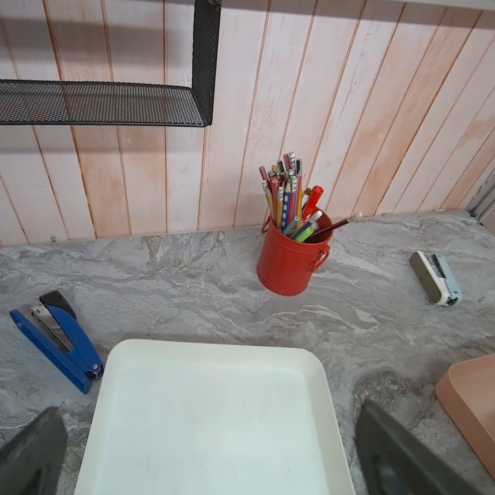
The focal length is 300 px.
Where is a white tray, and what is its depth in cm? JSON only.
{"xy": [207, 350], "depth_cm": 38.8}
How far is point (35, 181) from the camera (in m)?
0.48
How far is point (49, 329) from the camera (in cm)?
39.2
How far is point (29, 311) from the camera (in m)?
0.42
